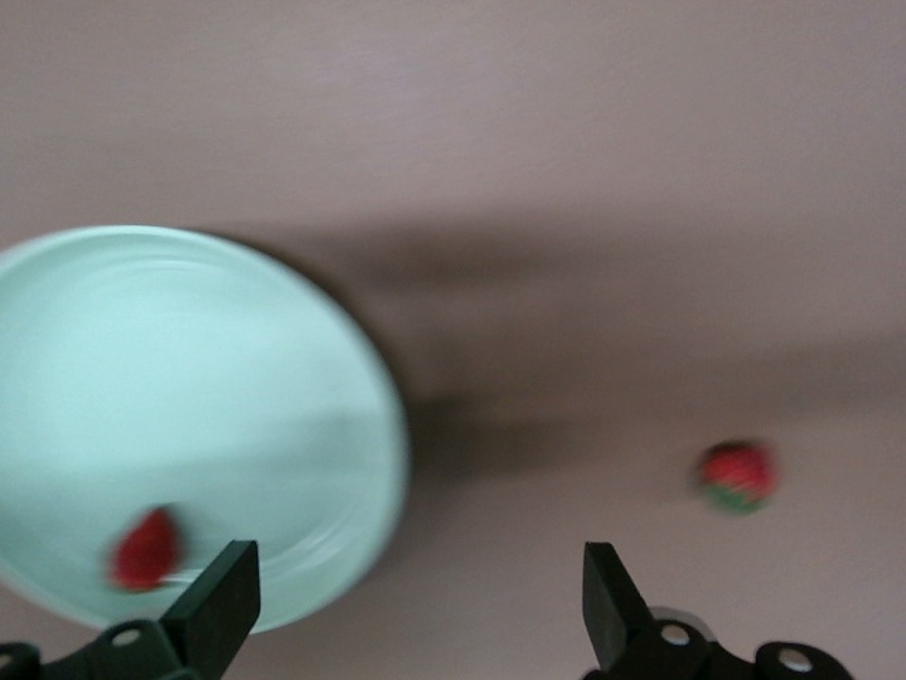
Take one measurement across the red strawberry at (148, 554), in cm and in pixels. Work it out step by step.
Real span: about 2.8 cm
Edges: (127, 534), (169, 573)
Apparent span = sqrt((169 - 127)^2 + (573 - 534)^2) = 57 px
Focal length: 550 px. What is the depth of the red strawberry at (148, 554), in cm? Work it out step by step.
Distance from the camera = focal length * real span / apparent span = 550 * 2.8 / 57 = 27.0 cm
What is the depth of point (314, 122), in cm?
22.1
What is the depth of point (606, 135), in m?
0.229
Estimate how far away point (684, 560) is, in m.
0.299
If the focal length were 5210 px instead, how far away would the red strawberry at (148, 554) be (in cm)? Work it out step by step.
Distance from the camera = focal length * real span / apparent span = 5210 * 2.8 / 57 = 255.9 cm
